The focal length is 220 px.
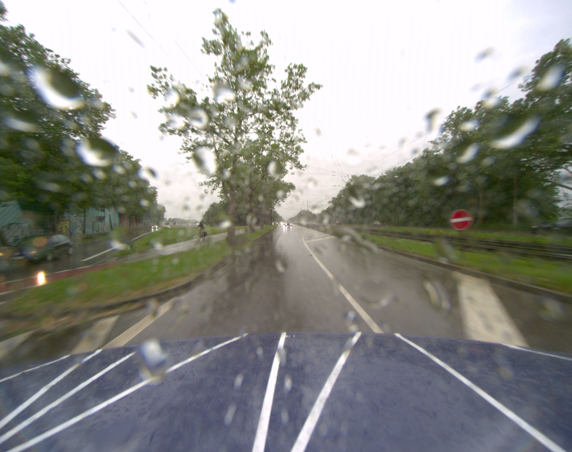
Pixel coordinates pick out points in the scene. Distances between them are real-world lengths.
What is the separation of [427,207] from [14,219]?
54234 mm

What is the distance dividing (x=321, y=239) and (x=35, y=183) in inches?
935

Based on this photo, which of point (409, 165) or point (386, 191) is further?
point (386, 191)

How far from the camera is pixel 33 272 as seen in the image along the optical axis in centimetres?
1095

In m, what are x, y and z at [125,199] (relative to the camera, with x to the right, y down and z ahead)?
(-33.18, -5.49, 45.36)

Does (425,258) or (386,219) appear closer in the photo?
(425,258)

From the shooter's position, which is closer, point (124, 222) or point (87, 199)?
point (87, 199)

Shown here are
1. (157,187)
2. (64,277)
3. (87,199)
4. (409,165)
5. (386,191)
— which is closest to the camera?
(64,277)

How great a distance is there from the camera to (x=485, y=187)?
30.9 m

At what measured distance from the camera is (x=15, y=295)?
20.2ft

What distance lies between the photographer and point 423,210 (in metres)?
44.0

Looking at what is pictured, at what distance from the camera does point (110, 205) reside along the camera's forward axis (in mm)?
46092

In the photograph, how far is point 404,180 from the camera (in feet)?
162

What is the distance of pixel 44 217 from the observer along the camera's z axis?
19.6m

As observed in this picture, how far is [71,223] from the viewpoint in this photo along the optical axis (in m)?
25.7

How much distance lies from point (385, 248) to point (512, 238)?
897cm

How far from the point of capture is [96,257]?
43.9ft

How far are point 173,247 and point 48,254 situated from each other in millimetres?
6758

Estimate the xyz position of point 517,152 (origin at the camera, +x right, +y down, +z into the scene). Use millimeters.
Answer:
(21065, -6698, 20121)

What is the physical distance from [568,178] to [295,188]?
146ft

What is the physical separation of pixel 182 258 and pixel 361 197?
7096cm

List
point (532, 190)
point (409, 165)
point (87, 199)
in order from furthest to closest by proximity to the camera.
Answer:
1. point (409, 165)
2. point (532, 190)
3. point (87, 199)

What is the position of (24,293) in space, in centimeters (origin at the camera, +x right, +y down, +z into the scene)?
(-738, 191, 625)
